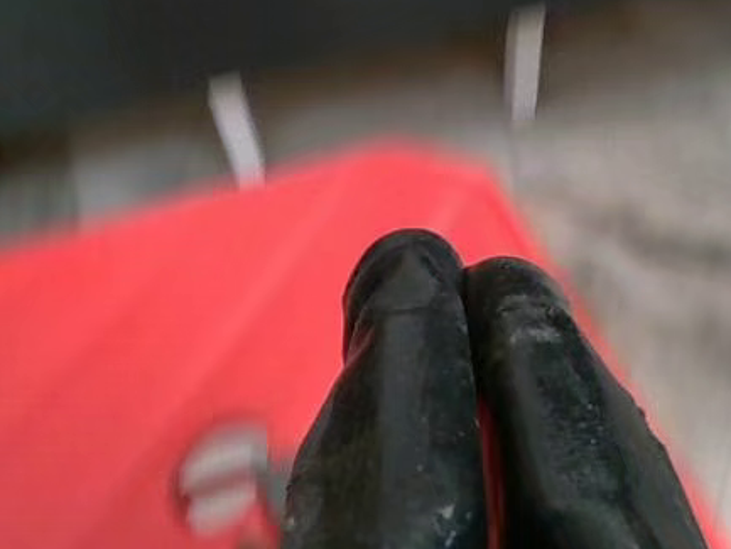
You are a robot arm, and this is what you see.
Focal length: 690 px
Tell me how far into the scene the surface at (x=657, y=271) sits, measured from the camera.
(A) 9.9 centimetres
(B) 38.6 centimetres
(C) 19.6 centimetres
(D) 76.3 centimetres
(D)
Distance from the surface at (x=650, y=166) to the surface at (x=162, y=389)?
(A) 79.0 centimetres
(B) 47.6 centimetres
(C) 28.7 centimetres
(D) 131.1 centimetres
(A)
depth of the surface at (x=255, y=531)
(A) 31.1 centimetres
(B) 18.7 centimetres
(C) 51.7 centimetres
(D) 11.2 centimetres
(B)
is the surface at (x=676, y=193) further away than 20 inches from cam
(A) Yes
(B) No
(A)
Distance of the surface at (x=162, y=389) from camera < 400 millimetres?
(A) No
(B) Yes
(B)
